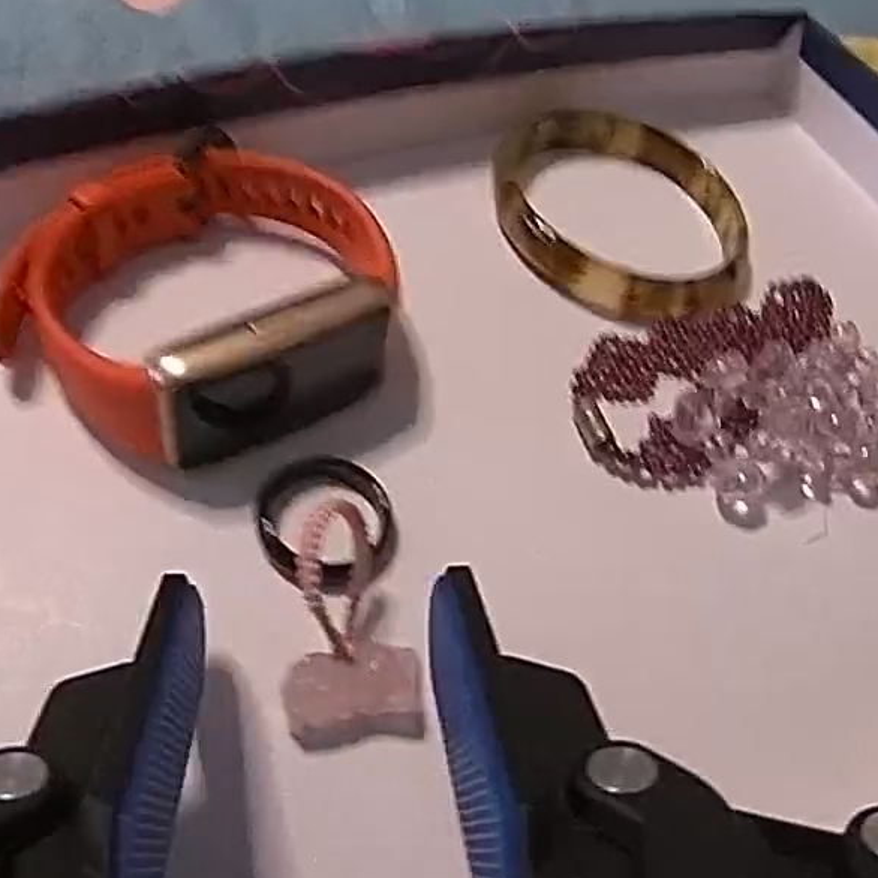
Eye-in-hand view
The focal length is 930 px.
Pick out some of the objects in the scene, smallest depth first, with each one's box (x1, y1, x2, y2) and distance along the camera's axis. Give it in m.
1. pink stone pendant: [282, 641, 426, 749]; 0.129 m
2. black ring: [256, 455, 397, 595]; 0.152 m
3. brown bangle: [493, 109, 749, 324]; 0.182 m

